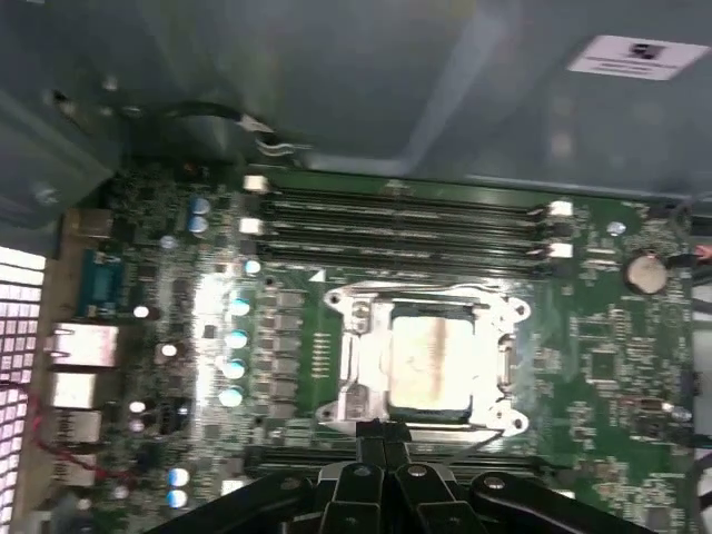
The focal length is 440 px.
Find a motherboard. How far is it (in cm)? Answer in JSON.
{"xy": [265, 308], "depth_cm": 21.6}
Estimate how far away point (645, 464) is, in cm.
22.4
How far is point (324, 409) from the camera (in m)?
0.213
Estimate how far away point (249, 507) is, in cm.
9.8
